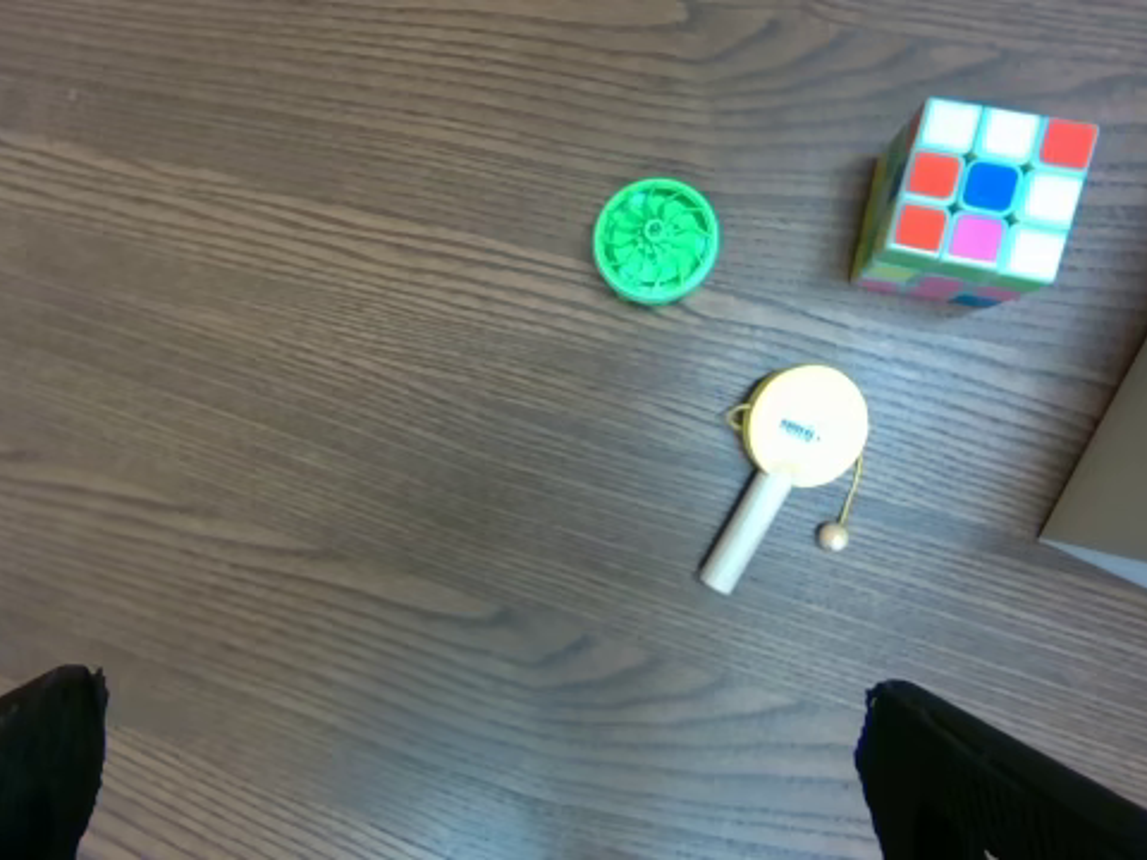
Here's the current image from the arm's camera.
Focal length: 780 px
The cube at [983, 197], when compared with the paddle in the photo, sits on the right.
To reach the disc, the cube at [983, 197] would have to move horizontally in the image, toward the left.
Considering only the image's vertical axis, the way the disc lies from the paddle is up.
Considering only the image's vertical axis, the way the cube at [983, 197] lies from the paddle is up.
